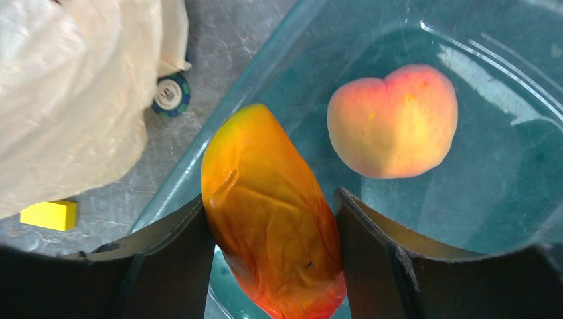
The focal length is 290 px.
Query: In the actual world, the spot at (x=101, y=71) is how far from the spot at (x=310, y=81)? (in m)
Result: around 0.150 metres
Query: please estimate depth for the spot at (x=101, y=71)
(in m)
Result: around 0.143 metres
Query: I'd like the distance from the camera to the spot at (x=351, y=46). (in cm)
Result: around 23.1 centimetres
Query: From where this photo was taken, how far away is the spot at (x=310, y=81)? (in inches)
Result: around 9.3 inches
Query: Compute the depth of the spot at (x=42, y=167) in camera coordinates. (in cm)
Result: around 14.0 centimetres
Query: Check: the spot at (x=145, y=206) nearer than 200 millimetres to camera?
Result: no
